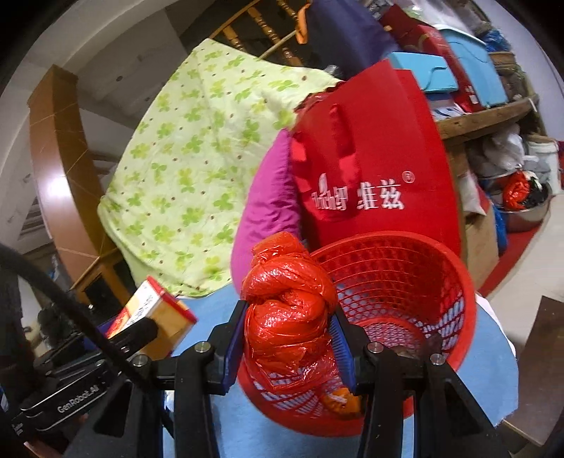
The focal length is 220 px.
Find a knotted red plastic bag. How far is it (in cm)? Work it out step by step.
Pixel: (290, 295)
Edges: (246, 314), (333, 308)
Apparent size = sqrt((333 - 246)^2 + (314 - 308)^2) = 87 px
Real size ≈ 4.3 cm
Depth = focal length * real size / apparent size = 220 * 4.3 / 87 = 10.9 cm
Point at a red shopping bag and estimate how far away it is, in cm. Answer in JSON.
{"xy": [369, 156], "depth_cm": 24.1}
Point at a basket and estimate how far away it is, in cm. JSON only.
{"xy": [402, 285], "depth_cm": 26.1}
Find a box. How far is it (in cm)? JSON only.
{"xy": [151, 301], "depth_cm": 14.8}
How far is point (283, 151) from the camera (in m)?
0.380
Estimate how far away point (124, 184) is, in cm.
101.8
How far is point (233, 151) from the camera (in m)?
0.818
